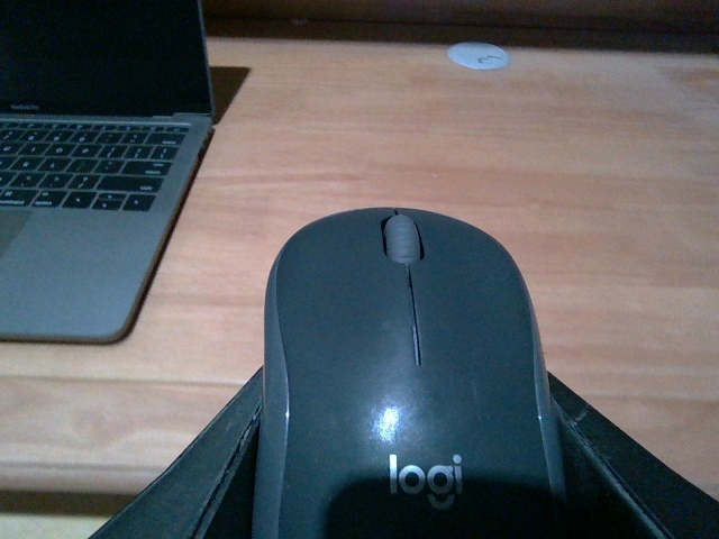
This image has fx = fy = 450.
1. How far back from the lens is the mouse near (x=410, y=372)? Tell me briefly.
The range from the camera to the mouse near (x=410, y=372) is 7.6 cm.
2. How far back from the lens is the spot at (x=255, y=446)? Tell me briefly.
The range from the camera to the spot at (x=255, y=446) is 7.5 cm.
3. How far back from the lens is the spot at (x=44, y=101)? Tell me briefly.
The range from the camera to the spot at (x=44, y=101) is 35.3 cm.
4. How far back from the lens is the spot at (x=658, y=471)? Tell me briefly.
The range from the camera to the spot at (x=658, y=471) is 6.6 cm.
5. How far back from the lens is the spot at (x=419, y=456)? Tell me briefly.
The range from the camera to the spot at (x=419, y=456) is 6.8 cm.
